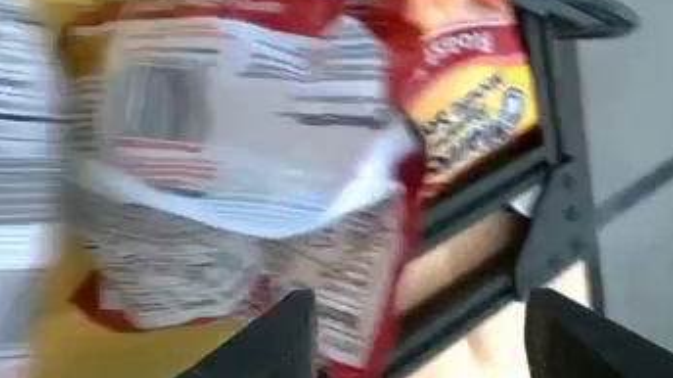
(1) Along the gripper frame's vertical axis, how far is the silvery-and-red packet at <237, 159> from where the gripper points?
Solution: 11 mm up
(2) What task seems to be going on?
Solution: The gripper seems to be handling or reaching for a packaged product.
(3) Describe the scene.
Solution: A blurry close-up shows a shiny red and silvery-white packet covered in printed text, with yellow areas beside it. Another red and yellow package sits behind it, next to a dark frame-like structure. Dark gripper parts show along the bottom edge, and a pale grey surface with a darker line is on the right.
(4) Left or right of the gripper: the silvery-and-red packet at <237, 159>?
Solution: left
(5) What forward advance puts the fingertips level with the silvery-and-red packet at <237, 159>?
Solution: 53 mm
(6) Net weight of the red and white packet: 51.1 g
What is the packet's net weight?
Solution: The packet's net weight is 51.1 g.
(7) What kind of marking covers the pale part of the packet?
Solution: Text
